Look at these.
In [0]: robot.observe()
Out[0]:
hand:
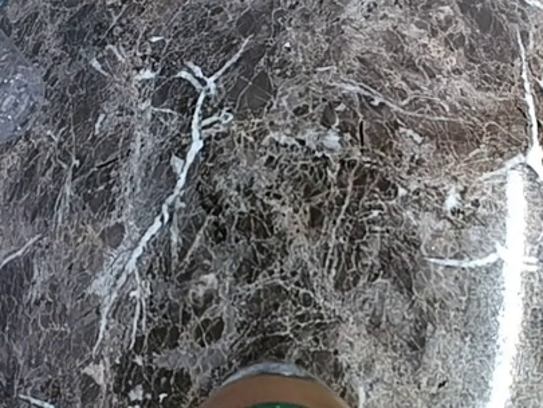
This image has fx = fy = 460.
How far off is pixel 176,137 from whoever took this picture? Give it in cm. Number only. 28.8
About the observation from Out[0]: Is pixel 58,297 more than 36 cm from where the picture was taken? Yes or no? No
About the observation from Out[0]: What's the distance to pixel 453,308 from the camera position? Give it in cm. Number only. 24.0
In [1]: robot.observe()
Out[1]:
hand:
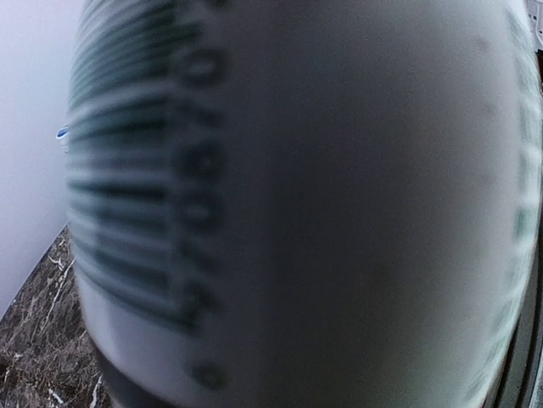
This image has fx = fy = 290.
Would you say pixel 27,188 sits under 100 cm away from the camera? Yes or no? Yes
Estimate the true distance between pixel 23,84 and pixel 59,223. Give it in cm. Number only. 29.1
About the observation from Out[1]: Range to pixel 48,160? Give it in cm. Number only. 45.1
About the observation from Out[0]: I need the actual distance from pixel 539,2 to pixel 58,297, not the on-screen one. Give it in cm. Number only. 40.7
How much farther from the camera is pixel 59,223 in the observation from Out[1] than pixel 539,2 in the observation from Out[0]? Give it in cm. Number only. 20.9
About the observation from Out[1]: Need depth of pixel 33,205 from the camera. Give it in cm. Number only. 44.3
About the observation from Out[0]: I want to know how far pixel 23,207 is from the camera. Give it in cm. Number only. 28.6
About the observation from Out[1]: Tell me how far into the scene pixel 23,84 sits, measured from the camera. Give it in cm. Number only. 36.1
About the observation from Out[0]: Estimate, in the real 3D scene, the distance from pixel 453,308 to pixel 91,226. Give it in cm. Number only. 22.3
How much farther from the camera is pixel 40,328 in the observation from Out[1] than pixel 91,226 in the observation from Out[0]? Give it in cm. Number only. 7.5
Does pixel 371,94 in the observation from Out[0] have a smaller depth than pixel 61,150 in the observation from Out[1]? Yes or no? Yes
